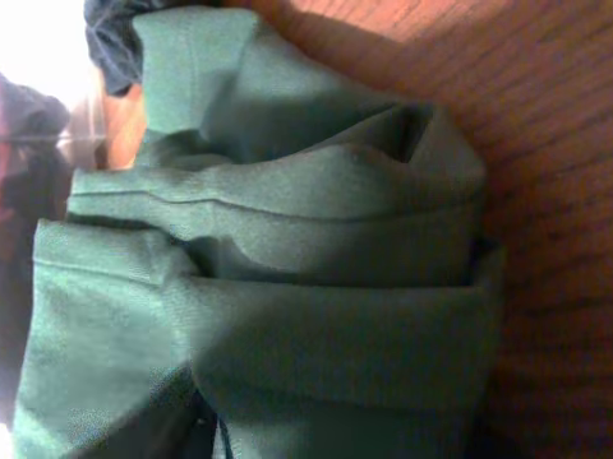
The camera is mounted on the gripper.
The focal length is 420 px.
Operator: Depth to pixel x=121, y=254, please.
[A] 73 mm
[B] 104 mm
[C] 51 mm
[D] 36 mm
Robot: B
Operator: Assess if pixel x=256, y=225 is at a larger distance from the camera than pixel x=73, y=244.
[A] No
[B] Yes
Robot: A
Operator: Does the camera see pixel x=328, y=51 from a shorter distance than pixel x=217, y=362?
[A] No
[B] Yes
Robot: A
Operator: Depth to pixel x=408, y=83, please.
[A] 85 mm
[B] 47 mm
Robot: A
